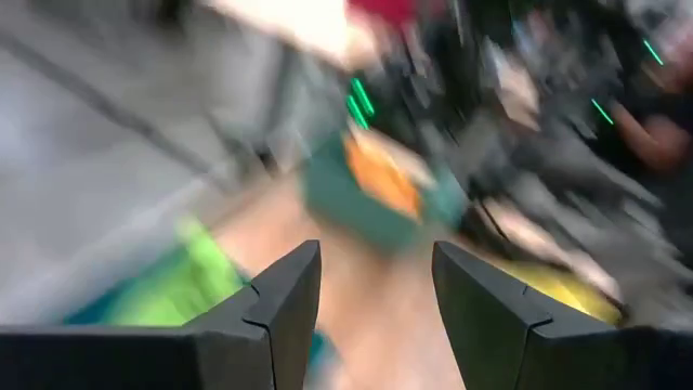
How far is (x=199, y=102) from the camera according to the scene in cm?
239.1

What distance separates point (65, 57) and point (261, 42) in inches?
68.87

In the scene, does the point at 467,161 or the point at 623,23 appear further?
the point at 467,161

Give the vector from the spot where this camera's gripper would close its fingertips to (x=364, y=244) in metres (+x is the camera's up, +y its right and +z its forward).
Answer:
(-0.064, 0.018, 0.519)

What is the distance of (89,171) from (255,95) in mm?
1344

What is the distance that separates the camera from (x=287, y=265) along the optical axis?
3.32 inches

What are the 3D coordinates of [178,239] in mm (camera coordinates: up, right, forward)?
(-53, -215, 440)

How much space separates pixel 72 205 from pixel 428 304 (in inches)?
63.13

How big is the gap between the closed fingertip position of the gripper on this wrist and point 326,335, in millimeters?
406

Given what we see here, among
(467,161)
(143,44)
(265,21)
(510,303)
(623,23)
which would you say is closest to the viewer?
(510,303)

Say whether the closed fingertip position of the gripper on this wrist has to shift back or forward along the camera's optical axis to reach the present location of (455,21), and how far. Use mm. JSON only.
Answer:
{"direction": "forward", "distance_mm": 320}

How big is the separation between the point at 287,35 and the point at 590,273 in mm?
1297

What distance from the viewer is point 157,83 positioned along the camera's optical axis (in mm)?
2391

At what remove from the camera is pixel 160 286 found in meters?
0.408

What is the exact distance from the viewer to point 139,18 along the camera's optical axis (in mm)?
3057

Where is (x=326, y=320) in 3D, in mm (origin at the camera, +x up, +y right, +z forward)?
(-174, -32, 499)

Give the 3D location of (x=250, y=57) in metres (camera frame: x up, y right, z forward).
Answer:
(1.285, -0.900, 3.206)

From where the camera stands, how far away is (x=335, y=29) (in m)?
1.690

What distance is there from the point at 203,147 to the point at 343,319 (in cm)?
180.0

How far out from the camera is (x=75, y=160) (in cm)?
166.6

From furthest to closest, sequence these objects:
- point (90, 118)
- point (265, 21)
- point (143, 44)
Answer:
point (143, 44) → point (90, 118) → point (265, 21)

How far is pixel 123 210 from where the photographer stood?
5.055 feet

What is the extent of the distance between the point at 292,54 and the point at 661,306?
1.538 metres

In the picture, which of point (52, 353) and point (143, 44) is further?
point (143, 44)

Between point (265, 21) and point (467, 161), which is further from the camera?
point (265, 21)

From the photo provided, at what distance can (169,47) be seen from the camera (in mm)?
2846

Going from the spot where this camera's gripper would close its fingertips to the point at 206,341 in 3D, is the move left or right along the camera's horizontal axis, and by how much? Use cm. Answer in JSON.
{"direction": "left", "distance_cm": 2.5}
